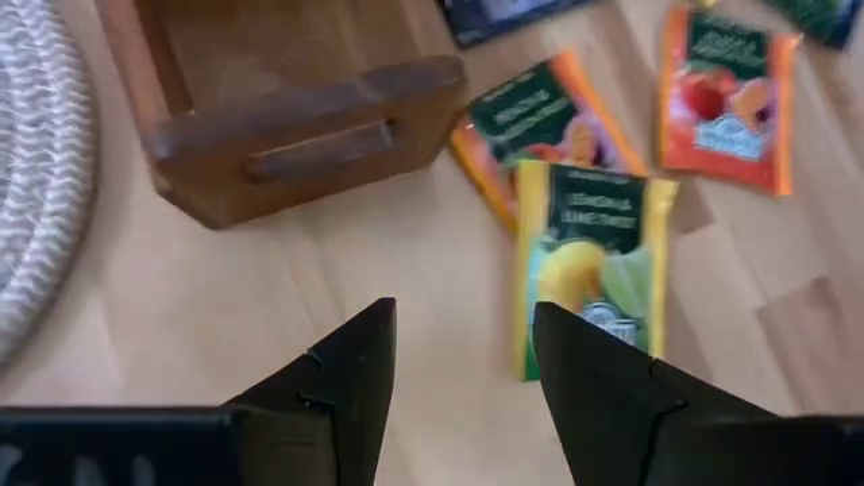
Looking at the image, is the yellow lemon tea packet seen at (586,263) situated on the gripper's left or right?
right
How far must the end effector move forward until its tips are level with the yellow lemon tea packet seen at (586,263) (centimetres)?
5 centimeters
